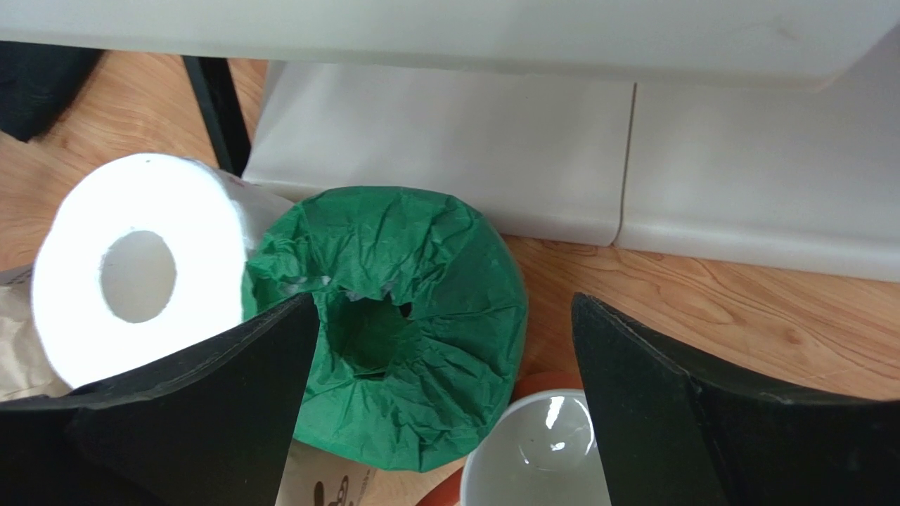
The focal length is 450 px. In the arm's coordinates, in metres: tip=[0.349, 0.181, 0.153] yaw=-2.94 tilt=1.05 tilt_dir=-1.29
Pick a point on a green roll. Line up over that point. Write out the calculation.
Green roll: at (455, 263)
Where the gripper would land: (449, 305)
Error right in the image ≈ 0.003 m
Error up in the image ≈ 0.016 m
Image right, in the arm's axes = (cos(yaw), sin(yaw)) = (cos(-2.94), sin(-2.94)) = (-0.980, -0.200)
Image up, in the arm's axes = (-sin(yaw), cos(yaw)) = (0.200, -0.980)
Move = error right · image right + error up · image up = 0.003 · (-0.980, -0.200) + 0.016 · (0.200, -0.980) = (0.000, -0.016) m
New position = tip + move = (0.349, 0.181) + (0.000, -0.016) = (0.349, 0.165) m
Length of the move = √(0.000² + (-0.016)²) = 0.016 m
Lined up before moving (within 0.02 m)? 0.016 < 0.02, so yes
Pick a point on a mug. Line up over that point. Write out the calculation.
Mug: at (544, 443)
Where the gripper would land: (449, 305)
Error right in the image ≈ 0.039 m
Error up in the image ≈ -0.076 m
Image right, in the arm's axes = (cos(yaw), sin(yaw)) = (cos(-2.94), sin(-2.94)) = (-0.980, -0.200)
Image up, in the arm's axes = (-sin(yaw), cos(yaw)) = (0.200, -0.980)
Move = error right · image right + error up · image up = 0.039 · (-0.980, -0.200) + (-0.076) · (0.200, -0.980) = (-0.053, 0.067) m
New position = tip + move = (0.349, 0.181) + (-0.053, 0.067) = (0.296, 0.248) m
Length of the move = √((-0.053)² + 0.067²) = 0.085 m
Lined up before moving (within 0.02 m)? 0.085 ≥ 0.02, so no
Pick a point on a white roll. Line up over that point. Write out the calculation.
White roll: at (190, 200)
Where the gripper would land: (449, 305)
Error right in the image ≈ -0.111 m
Error up in the image ≈ 0.046 m
Image right, in the arm's axes = (cos(yaw), sin(yaw)) = (cos(-2.94), sin(-2.94)) = (-0.980, -0.200)
Image up, in the arm's axes = (-sin(yaw), cos(yaw)) = (0.200, -0.980)
Move = error right · image right + error up · image up = -0.111 · (-0.980, -0.200) + 0.046 · (0.200, -0.980) = (0.118, -0.023) m
New position = tip + move = (0.349, 0.181) + (0.118, -0.023) = (0.467, 0.158) m
Length of the move = √(0.118² + (-0.023)²) = 0.120 m
Lined up before moving (within 0.02 m)? 0.120 ≥ 0.02, so no
